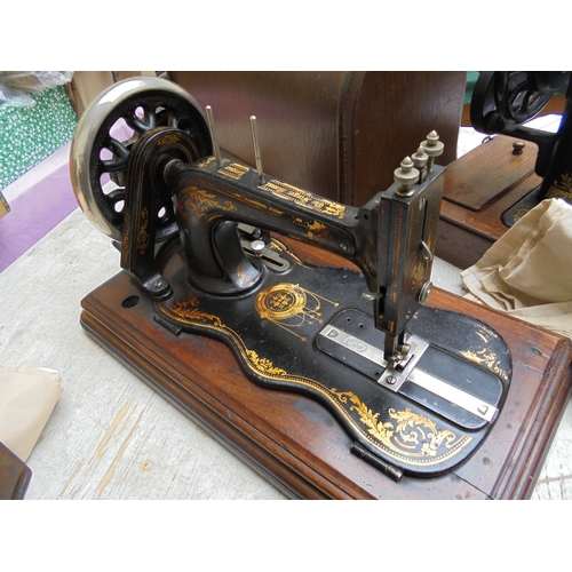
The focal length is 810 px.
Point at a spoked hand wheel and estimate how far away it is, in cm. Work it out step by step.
Location: (119, 142)
Edges: (89, 219), (167, 80)
Apparent size = √((167 − 89)² + (219 − 80)²) = 159 px
True size ≈ 14.0 cm
Depth = focal length × true size / apparent size = 810 × 14.0 / 159 = 71.3 cm
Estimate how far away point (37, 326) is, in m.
0.83
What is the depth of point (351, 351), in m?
0.69
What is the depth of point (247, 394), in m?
0.68
